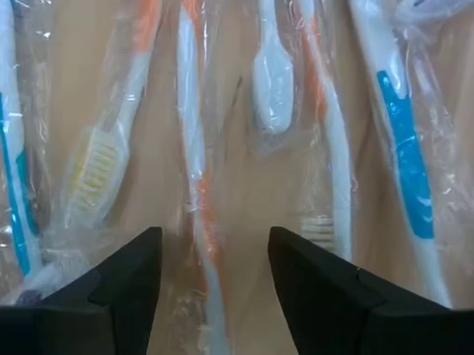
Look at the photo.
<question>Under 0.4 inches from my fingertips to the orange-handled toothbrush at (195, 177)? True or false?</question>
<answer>false</answer>
